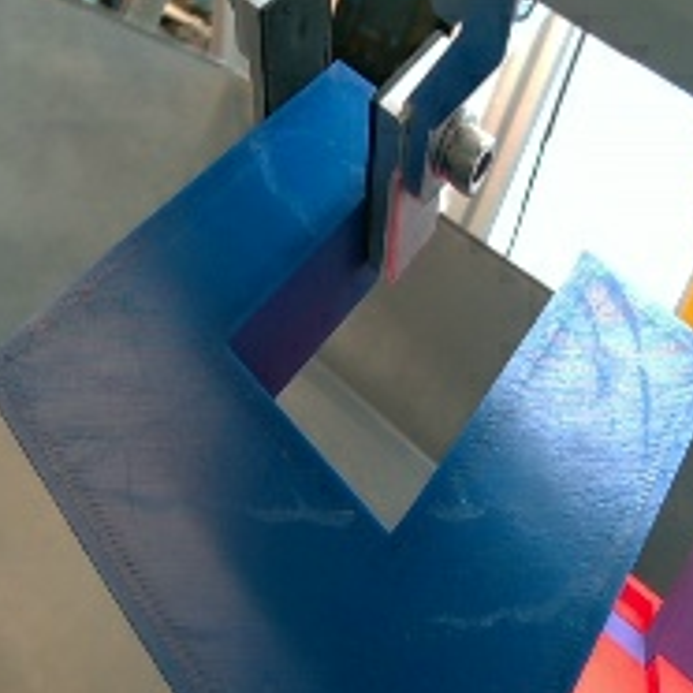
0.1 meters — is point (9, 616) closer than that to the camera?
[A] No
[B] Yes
A

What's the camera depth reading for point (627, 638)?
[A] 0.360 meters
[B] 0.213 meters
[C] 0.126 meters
A

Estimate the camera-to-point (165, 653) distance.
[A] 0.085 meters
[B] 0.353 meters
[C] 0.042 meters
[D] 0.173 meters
A

